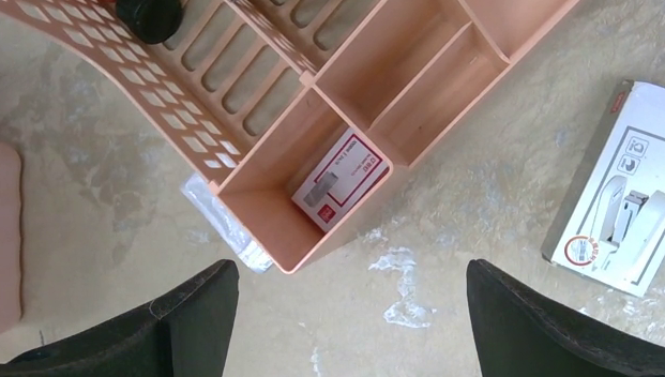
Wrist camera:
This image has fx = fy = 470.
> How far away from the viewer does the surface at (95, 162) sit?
39.9 centimeters
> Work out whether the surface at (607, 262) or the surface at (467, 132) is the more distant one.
The surface at (467, 132)
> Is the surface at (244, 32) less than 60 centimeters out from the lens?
Yes
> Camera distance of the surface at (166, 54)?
36.5 centimeters
